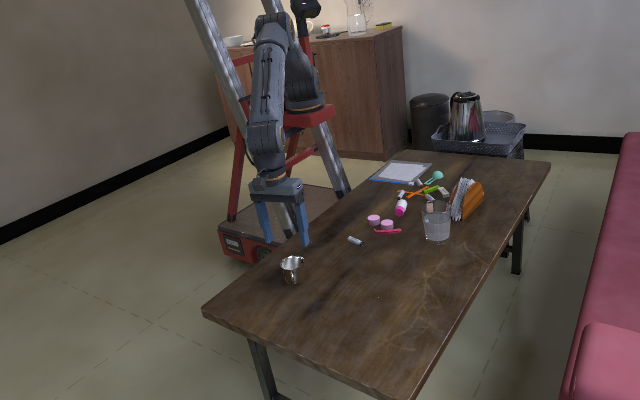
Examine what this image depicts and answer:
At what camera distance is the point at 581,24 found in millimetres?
2333

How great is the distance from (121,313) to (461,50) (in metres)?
2.379

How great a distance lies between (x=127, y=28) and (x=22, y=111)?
94.1 centimetres

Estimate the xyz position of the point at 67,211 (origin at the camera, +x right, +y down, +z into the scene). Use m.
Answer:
(-1.688, 0.077, 2.939)

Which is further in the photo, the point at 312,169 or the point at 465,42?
the point at 312,169

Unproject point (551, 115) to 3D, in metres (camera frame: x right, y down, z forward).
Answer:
(1.372, -0.501, 2.606)

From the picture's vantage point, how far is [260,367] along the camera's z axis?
116.0 cm

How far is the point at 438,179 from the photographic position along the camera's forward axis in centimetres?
153.0

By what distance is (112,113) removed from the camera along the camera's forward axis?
3.124m

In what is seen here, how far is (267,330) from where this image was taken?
966 mm

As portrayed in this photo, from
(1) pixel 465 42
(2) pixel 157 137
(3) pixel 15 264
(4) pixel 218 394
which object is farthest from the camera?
(2) pixel 157 137

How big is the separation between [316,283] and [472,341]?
0.647 metres

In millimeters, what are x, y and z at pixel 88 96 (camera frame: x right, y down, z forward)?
(-1564, -699, 2970)

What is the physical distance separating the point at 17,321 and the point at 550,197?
8.268 ft

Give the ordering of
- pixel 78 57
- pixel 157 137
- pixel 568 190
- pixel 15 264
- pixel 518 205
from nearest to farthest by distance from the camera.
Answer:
pixel 518 205 → pixel 568 190 → pixel 15 264 → pixel 78 57 → pixel 157 137

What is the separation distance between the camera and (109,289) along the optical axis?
2.021m

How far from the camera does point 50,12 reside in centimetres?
271.5

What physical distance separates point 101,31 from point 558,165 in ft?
9.935

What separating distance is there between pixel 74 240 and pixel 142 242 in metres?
0.480

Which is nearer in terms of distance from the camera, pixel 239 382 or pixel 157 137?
pixel 239 382

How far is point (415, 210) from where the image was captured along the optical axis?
1.355 m

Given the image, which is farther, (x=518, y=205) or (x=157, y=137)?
(x=157, y=137)

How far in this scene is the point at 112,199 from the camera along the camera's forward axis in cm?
305.1
